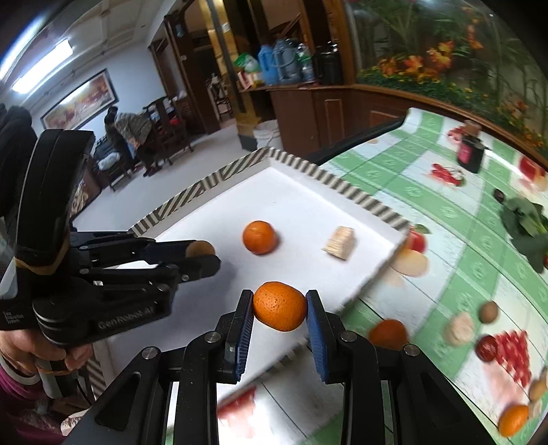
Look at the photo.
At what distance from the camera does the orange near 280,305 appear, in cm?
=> about 10.4 centimetres
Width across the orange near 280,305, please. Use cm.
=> about 3.1 centimetres
